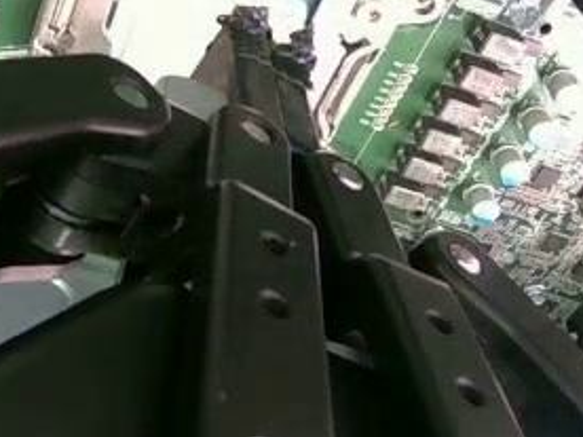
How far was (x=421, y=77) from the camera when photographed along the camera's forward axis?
0.22m

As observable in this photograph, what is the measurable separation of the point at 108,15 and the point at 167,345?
0.444 ft

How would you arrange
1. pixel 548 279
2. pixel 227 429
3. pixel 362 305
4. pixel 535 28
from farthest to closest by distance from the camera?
pixel 548 279 → pixel 535 28 → pixel 362 305 → pixel 227 429

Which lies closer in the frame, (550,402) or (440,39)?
(550,402)

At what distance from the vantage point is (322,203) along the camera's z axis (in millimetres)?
117

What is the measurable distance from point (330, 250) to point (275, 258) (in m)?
0.02

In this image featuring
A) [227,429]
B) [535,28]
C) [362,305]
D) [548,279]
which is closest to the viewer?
[227,429]

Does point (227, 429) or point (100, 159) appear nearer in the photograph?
point (227, 429)

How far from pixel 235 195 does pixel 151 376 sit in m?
0.03

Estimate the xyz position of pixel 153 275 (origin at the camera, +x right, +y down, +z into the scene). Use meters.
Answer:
(-0.016, 0.007, 0.099)

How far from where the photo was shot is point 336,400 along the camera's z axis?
0.09m

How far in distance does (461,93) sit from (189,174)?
0.13 m

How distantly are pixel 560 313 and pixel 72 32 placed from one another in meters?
0.18

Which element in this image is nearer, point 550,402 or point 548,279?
point 550,402

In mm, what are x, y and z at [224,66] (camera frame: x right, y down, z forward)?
(-11, -26, 142)

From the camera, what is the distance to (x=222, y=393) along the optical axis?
69 mm

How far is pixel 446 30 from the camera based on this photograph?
8.45 inches

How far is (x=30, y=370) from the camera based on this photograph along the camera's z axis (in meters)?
0.07

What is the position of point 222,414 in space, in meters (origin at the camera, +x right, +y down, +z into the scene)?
(-0.006, 0.015, 0.067)

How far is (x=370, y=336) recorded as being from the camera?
0.10 meters

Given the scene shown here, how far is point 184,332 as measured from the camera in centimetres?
8.2

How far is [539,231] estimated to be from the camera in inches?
10.30

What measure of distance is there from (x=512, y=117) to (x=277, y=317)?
16.6 cm
